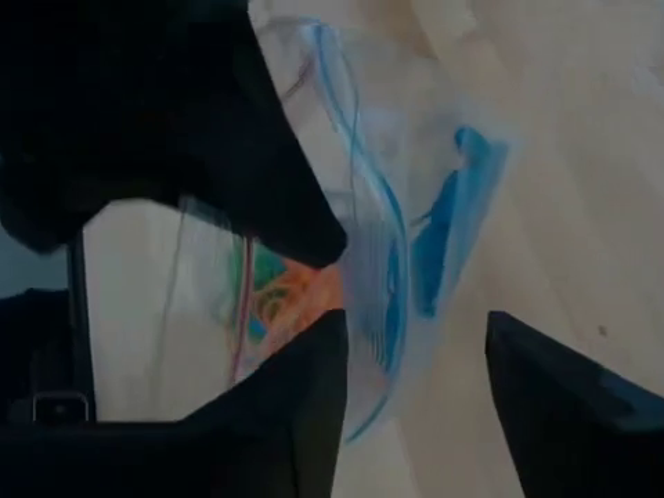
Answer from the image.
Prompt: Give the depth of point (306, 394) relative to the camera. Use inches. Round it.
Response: around 3in

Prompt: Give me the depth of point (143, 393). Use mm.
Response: around 376mm

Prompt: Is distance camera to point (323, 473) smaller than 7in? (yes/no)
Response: yes

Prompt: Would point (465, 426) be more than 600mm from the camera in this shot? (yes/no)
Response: no

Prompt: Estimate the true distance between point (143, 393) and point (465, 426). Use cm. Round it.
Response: around 26cm

